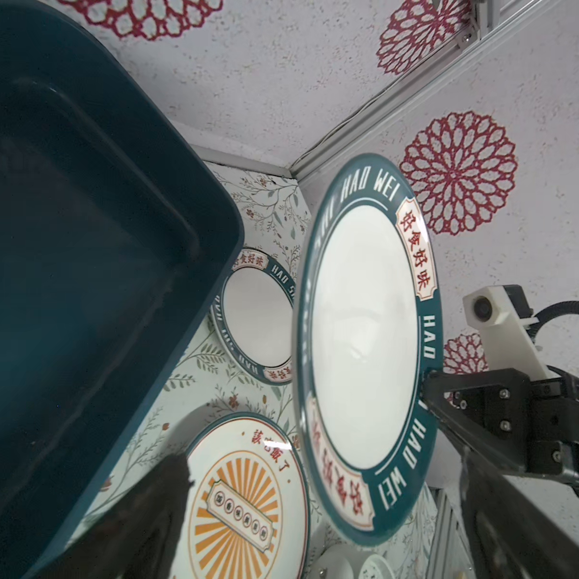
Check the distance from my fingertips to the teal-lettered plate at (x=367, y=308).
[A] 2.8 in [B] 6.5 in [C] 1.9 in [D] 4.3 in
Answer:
D
